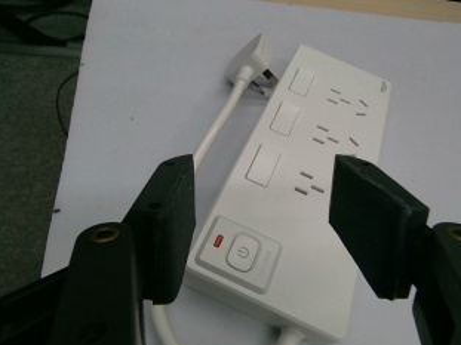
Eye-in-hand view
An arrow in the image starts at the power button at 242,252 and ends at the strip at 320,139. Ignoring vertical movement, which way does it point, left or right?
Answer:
right
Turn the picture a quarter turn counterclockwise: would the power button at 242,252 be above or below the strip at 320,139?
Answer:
below
